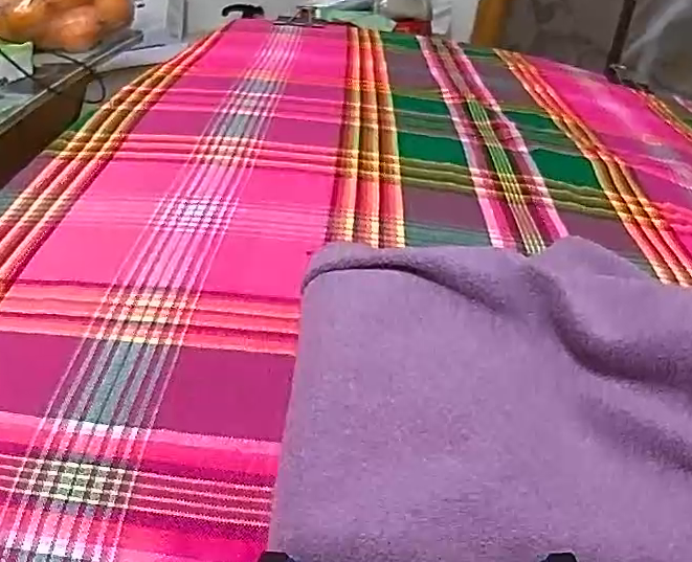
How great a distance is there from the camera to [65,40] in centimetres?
95.6

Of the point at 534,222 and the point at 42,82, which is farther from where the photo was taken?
the point at 42,82

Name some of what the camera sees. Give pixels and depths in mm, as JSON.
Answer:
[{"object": "plaid bed cover", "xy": [94, 312], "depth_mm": 206}]

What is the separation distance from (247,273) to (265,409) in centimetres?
6.8

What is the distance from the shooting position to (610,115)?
0.473 metres

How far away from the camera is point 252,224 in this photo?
26.0 centimetres

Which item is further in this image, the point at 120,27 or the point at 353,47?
the point at 120,27

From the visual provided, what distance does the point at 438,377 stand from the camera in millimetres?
152

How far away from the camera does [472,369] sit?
0.156 meters

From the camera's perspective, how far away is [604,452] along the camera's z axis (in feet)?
0.465

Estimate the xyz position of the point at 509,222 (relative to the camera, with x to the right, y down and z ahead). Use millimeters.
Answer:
(72, -27, 285)

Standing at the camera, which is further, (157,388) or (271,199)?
(271,199)

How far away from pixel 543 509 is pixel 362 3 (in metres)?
1.433

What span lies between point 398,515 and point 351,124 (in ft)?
0.913

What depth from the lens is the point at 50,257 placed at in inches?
9.13

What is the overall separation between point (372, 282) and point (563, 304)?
0.054m

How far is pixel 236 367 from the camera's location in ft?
0.620

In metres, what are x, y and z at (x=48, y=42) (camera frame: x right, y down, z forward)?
(-0.493, -0.411, 0.947)
